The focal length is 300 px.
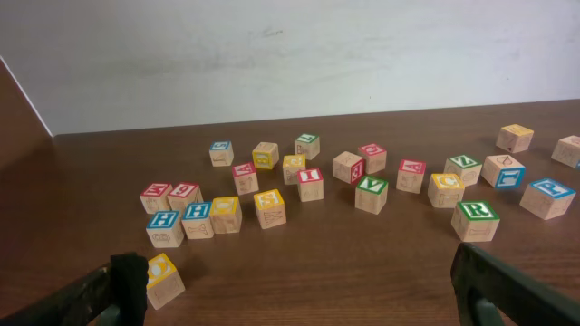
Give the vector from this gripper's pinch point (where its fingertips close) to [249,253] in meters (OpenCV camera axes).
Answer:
(-0.043, 0.064, 0.227)

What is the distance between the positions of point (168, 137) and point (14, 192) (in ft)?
0.86

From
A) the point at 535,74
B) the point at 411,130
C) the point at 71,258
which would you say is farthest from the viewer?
the point at 535,74

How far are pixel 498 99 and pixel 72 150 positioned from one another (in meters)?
0.89

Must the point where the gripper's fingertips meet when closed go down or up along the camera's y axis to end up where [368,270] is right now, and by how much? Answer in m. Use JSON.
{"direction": "down", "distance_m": 0.071}

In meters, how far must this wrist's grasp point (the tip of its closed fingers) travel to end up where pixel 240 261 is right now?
0.23

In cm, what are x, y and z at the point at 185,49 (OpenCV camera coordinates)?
(-20.4, -22.4, 57.3)

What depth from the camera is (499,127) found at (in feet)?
1.72

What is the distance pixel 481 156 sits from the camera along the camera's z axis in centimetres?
44.8

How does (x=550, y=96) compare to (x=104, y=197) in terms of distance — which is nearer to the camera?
(x=104, y=197)

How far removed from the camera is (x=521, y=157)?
0.44 m

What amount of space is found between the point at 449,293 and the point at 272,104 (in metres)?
0.48

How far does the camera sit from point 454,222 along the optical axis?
32.7 cm

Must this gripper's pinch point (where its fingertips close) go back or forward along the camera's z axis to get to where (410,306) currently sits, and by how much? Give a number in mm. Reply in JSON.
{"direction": "forward", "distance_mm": 158}

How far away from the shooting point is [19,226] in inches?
15.81

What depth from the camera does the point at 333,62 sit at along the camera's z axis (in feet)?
1.89

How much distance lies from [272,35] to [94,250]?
0.45 m

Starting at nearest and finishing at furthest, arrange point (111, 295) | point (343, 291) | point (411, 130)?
point (111, 295) < point (343, 291) < point (411, 130)

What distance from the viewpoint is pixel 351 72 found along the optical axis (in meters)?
0.59

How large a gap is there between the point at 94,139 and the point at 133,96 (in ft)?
0.44

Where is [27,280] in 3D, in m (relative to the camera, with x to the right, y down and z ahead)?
(-0.286, 0.127, 0.318)

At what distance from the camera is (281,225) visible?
35.5cm

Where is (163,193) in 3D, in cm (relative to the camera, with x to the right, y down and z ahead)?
(-16.4, 3.8, 38.2)

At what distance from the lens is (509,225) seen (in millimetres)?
325

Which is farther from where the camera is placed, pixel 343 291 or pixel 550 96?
pixel 550 96

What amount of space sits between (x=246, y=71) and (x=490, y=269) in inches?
22.71

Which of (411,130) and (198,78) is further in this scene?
(198,78)
